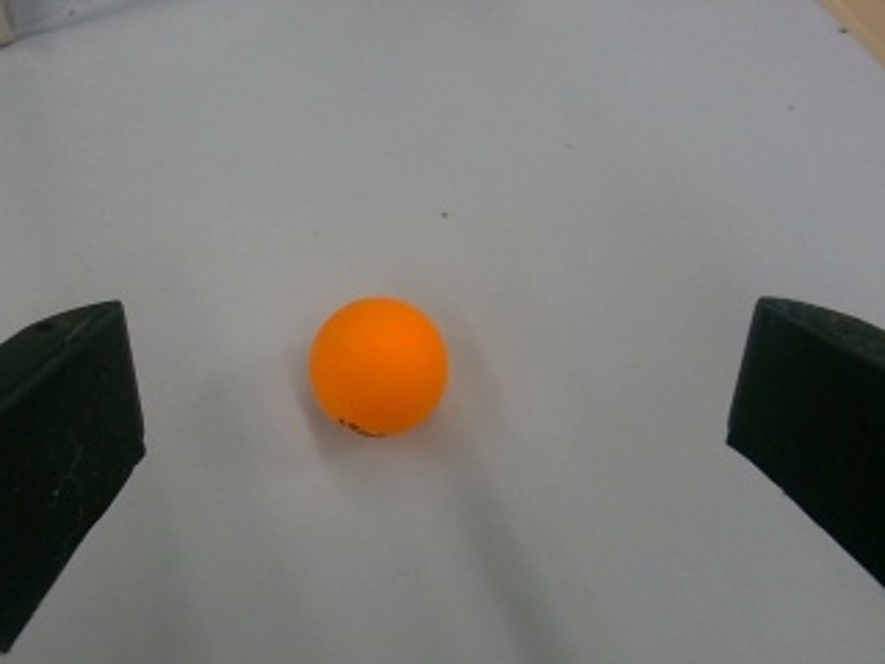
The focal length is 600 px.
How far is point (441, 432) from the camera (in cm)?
18.5
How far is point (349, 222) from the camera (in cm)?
21.4
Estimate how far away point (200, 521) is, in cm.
17.4
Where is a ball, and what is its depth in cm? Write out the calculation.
Location: (380, 369)
Edges: (308, 366), (449, 366)
Span in pixels = 449 − 308 = 141 px
Real span ≈ 3.9 cm
Distance = focal length × real span / span in pixels = 600 × 3.9 / 141 = 16.6 cm
